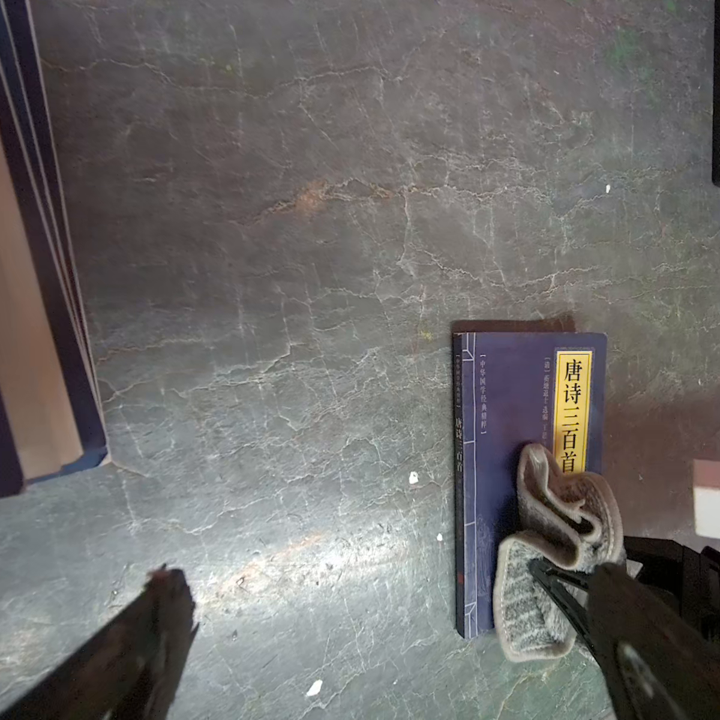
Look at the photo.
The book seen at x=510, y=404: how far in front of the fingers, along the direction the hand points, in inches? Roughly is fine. 7 inches.
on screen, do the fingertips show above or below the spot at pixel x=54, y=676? Above.
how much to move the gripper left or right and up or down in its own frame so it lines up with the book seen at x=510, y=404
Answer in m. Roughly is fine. Right by 0.08 metres / down by 0.06 metres.
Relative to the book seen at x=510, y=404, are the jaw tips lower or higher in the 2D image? Lower.
